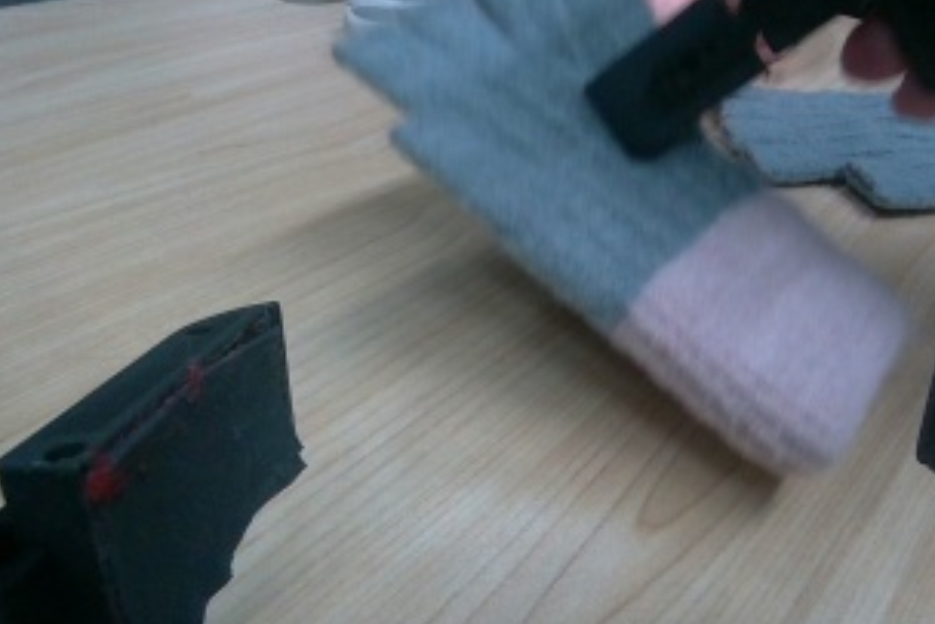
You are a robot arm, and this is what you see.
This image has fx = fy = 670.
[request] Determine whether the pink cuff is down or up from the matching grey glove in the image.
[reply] Down
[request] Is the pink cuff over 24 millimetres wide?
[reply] Yes
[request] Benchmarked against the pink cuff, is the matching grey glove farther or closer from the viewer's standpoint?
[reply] Farther
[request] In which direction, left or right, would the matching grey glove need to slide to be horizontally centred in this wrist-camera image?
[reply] Left
